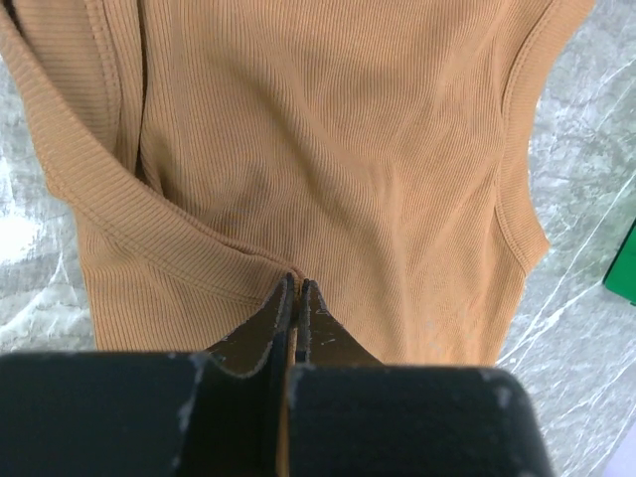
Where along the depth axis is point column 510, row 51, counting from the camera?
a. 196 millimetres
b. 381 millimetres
a
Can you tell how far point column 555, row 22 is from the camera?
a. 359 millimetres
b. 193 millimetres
b
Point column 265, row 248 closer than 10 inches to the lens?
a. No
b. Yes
b
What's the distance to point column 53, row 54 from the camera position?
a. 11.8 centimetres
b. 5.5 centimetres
a
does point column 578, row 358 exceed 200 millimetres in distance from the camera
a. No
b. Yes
b
